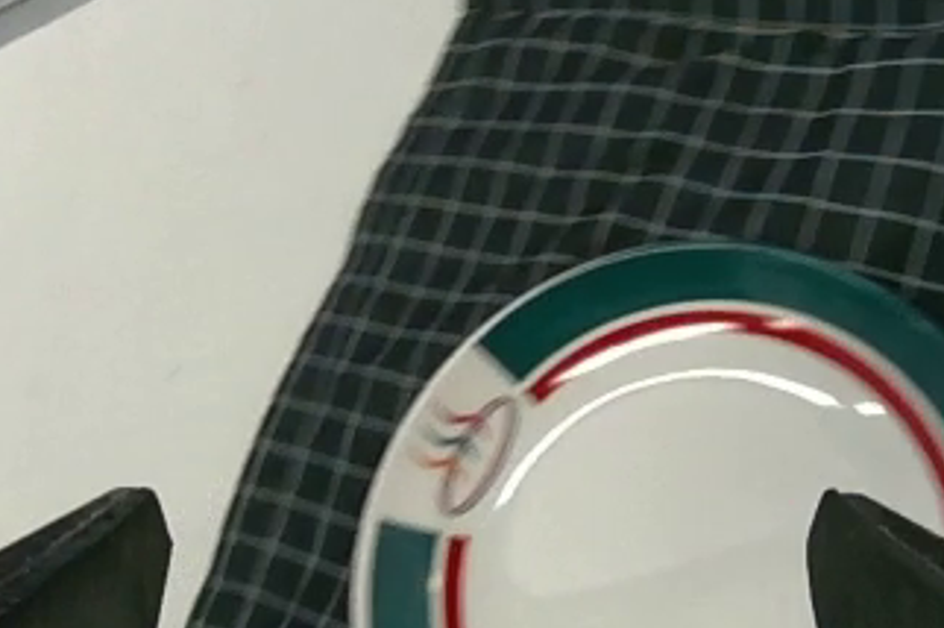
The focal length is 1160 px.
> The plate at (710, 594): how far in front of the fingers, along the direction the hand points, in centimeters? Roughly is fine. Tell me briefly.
Close to 8 centimeters.
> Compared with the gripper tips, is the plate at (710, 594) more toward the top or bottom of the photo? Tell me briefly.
The plate at (710, 594) is nearer the bottom of the photo than the gripper tips.
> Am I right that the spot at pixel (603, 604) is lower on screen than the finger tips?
Yes.
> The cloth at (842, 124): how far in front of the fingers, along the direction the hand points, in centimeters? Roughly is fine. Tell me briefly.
Close to 21 centimeters.
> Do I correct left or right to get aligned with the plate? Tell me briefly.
Hmm, right.
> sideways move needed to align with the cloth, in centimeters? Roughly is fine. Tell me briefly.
Just about 11 centimeters to the right.
